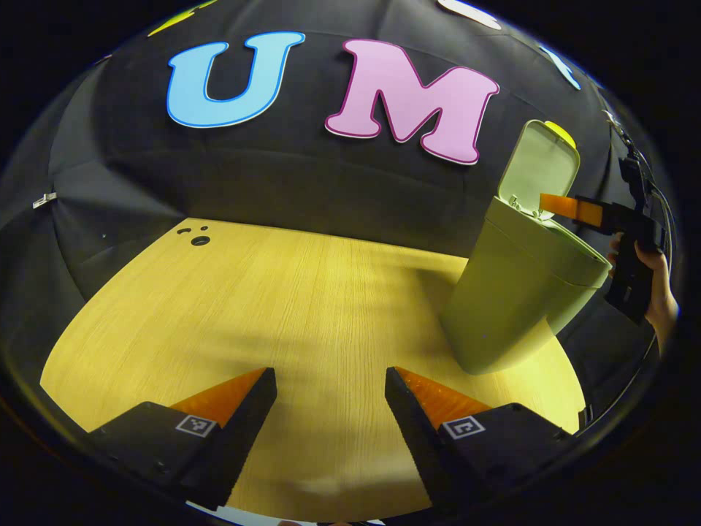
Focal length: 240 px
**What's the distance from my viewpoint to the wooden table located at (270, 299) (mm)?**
417

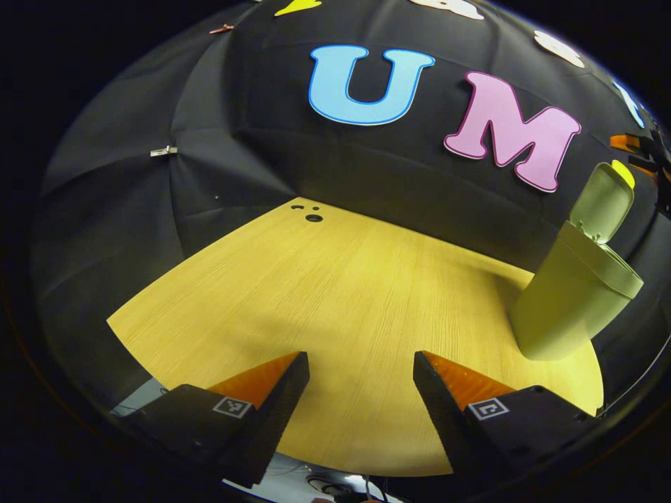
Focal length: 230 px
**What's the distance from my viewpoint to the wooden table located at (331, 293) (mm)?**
418

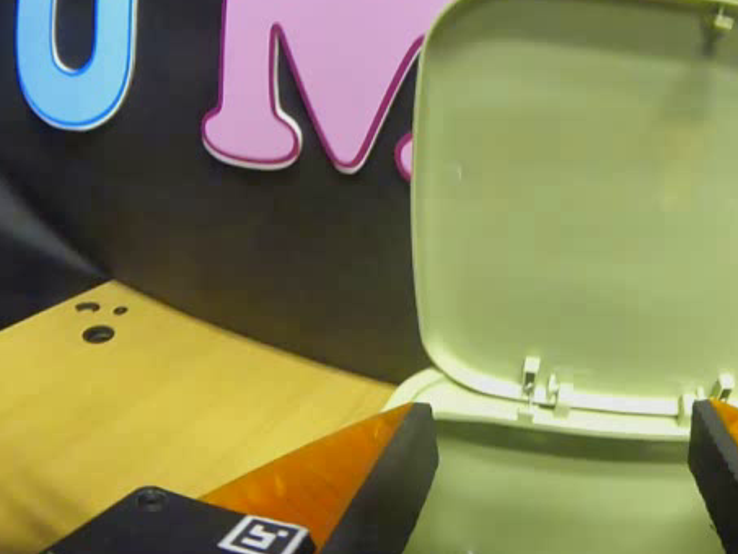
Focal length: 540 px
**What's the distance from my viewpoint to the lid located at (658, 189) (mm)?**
155

